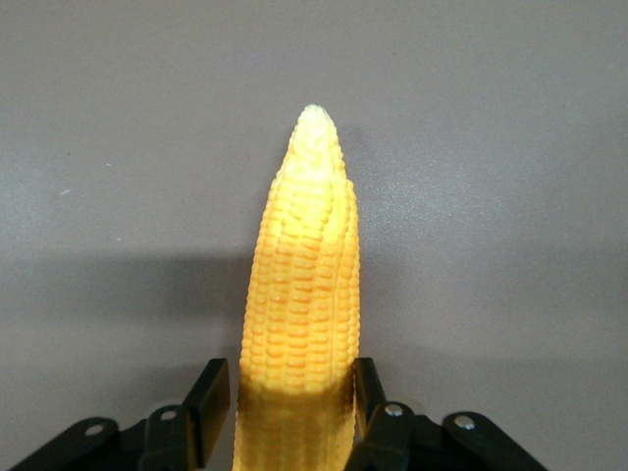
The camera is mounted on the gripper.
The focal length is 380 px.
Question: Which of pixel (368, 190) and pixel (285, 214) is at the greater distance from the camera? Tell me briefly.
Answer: Between pixel (368, 190) and pixel (285, 214), the more distant from the lens is pixel (368, 190).

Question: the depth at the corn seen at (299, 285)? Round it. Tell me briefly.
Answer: The distance between the lens and the corn seen at (299, 285) is 5 inches.

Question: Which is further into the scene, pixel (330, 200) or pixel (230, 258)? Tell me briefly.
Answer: In this photo, of pixel (330, 200) and pixel (230, 258), the more distant one is pixel (230, 258).

